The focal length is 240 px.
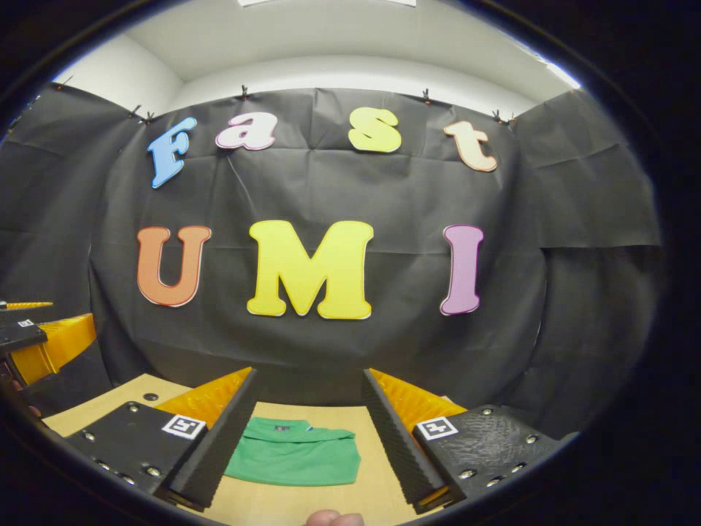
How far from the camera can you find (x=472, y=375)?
2.157ft

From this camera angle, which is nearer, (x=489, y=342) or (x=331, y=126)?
(x=489, y=342)

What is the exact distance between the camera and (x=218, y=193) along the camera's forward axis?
628 millimetres

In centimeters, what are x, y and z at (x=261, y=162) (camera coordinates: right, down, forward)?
(-27.5, -37.7, 66.0)

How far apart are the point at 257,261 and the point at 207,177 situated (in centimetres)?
37.9

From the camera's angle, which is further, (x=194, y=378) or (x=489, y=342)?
(x=489, y=342)

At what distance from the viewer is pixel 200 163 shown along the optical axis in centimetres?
61.8

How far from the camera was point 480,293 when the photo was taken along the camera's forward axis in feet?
2.214

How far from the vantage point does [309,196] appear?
26.40 inches

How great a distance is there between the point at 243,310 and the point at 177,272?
10.04 inches

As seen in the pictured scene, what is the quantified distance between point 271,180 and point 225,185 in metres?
0.152

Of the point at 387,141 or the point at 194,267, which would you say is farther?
the point at 387,141

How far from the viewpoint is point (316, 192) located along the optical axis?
2.220 ft

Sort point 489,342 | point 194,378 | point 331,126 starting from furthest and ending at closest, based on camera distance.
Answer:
point 331,126, point 489,342, point 194,378

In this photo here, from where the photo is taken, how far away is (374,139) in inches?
29.60

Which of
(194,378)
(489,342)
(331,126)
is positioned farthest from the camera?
(331,126)

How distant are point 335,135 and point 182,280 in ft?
2.496

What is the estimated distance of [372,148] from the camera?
743 millimetres

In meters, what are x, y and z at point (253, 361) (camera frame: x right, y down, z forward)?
(-0.271, 0.324, 0.577)

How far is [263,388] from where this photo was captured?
0.578 meters

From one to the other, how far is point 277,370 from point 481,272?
72.0 cm

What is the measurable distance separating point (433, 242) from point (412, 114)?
666 millimetres

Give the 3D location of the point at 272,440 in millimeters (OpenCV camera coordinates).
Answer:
(-165, 495, 388)
